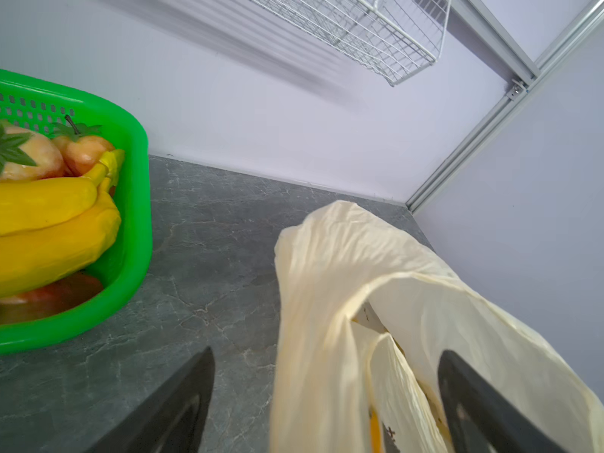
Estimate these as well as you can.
Query: I'm checking: the surface at 102,82 further than 0.2 metres from the camera?
[a] Yes [b] No
Result: [a]
Query: Which has the lower depth value, the surface at 493,74 or the surface at 456,38?
[a] the surface at 456,38 [b] the surface at 493,74
Result: [a]
Query: Measured from the camera, is the surface at 145,92 farther than the surface at 116,397?
[a] Yes [b] No
Result: [a]
Query: Please tell me the depth of the surface at 551,51 as seen from the camera.
[a] 0.51 metres [b] 1.05 metres [c] 2.15 metres
Result: [a]
Query: I need to know: is the surface at 379,168 over 0.3 metres from the camera?
[a] Yes [b] No
Result: [a]
Query: Straight-line distance, the surface at 551,51 to the surface at 116,397?
[a] 0.30 metres [b] 0.90 metres [c] 0.52 metres
Result: [b]
